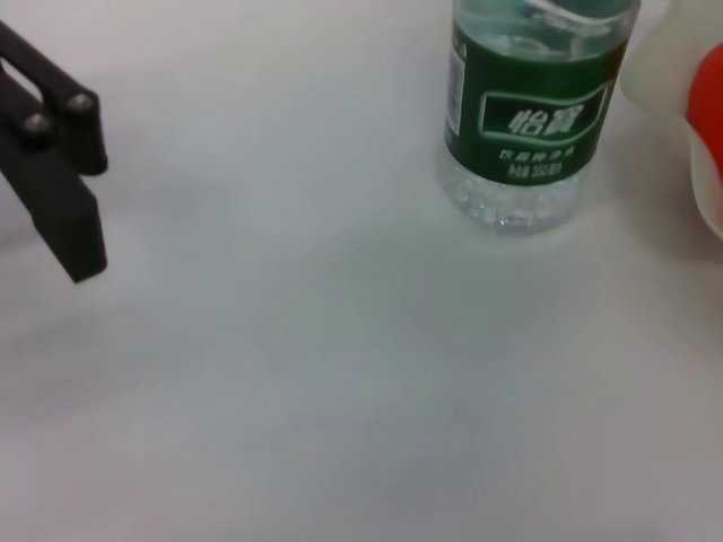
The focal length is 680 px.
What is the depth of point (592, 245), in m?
0.27
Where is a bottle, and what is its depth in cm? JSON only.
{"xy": [536, 62], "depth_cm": 21.3}
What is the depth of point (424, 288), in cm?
26.1
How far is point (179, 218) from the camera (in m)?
0.29
